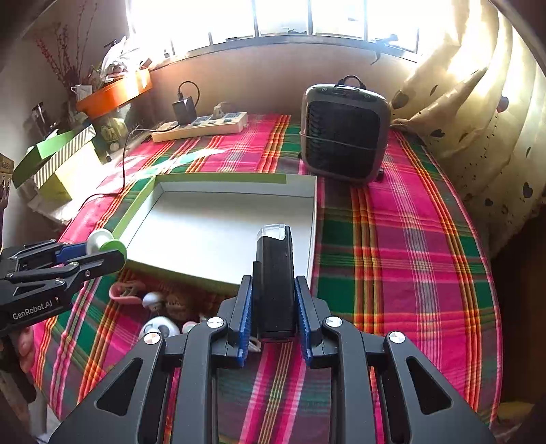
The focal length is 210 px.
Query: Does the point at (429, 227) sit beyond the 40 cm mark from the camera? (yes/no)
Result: no
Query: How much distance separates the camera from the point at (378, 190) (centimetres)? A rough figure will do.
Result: about 27 cm
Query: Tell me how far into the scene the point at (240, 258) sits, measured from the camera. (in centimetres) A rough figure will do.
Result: about 22 cm
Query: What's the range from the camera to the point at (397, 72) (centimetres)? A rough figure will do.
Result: about 34 cm
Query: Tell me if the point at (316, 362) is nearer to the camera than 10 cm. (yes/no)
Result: yes
